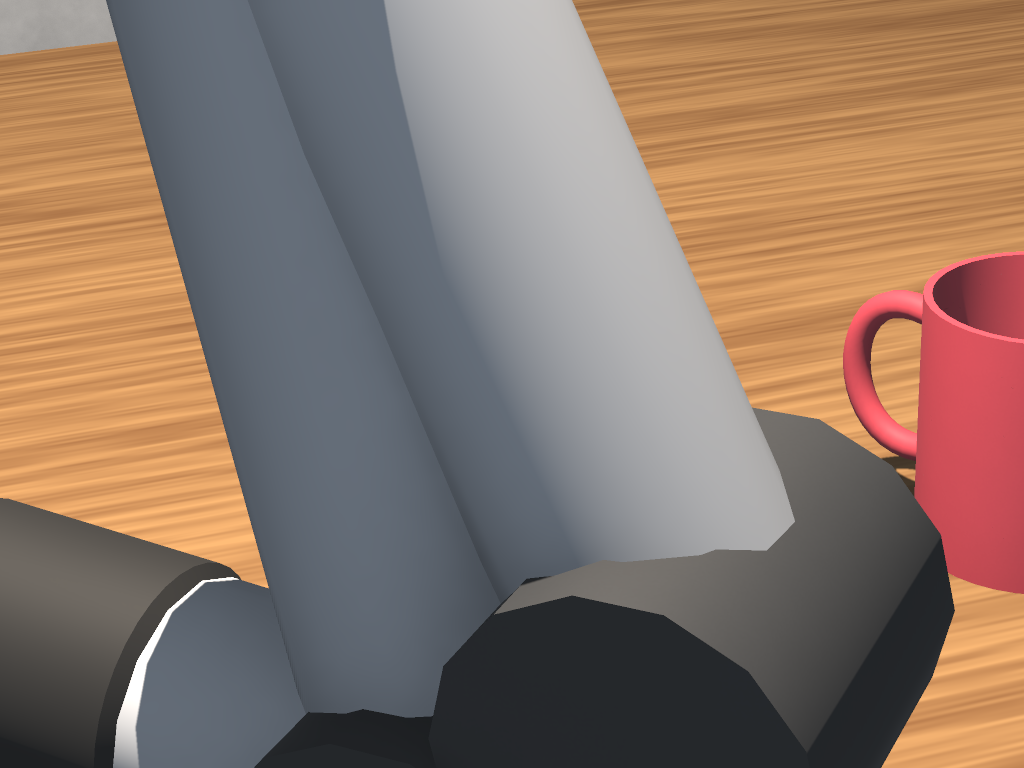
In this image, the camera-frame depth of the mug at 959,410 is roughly 75.7 centimeters.
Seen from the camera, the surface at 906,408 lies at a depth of 90.3 centimeters.
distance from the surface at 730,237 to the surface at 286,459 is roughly 67.7 centimeters
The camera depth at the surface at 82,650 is 47.7 centimeters.
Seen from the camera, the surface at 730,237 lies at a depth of 107.9 centimeters.
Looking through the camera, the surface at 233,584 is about 49.6 centimeters away.
